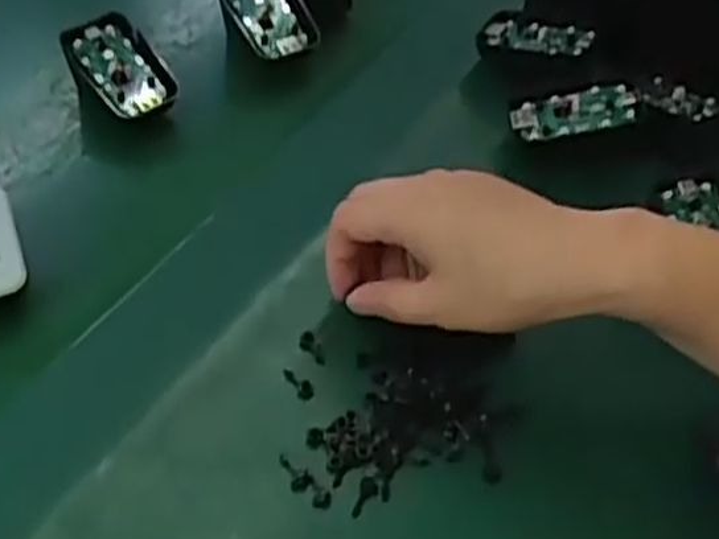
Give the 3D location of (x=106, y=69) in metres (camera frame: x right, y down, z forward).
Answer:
(-0.139, -0.110, 0.534)

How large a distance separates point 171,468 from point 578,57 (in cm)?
31.3

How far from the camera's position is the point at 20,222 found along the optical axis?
1.488 ft

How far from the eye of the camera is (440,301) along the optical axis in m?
0.409

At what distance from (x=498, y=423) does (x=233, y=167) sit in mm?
230

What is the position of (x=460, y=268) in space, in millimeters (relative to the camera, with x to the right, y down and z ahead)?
(40, 0, 401)

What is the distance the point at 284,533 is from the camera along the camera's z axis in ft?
1.305

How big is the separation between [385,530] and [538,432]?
79 millimetres

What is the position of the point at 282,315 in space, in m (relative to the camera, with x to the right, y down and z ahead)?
(-0.036, 0.022, 0.465)

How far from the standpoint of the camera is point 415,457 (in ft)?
1.401

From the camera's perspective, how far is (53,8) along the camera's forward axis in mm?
1067

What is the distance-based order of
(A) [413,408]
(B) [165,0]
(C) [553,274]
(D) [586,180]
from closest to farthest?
(C) [553,274] → (A) [413,408] → (D) [586,180] → (B) [165,0]

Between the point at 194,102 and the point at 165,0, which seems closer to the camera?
the point at 194,102

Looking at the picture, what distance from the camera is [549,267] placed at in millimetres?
394

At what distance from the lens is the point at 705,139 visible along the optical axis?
518 millimetres

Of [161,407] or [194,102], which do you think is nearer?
[161,407]

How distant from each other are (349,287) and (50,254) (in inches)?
5.57

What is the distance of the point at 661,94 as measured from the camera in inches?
21.38

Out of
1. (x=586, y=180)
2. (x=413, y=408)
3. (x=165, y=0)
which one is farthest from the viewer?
(x=165, y=0)

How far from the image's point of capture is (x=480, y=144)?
55.7cm

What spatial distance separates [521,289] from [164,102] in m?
0.241

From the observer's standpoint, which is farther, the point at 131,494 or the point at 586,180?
the point at 586,180

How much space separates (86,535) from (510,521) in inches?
6.73
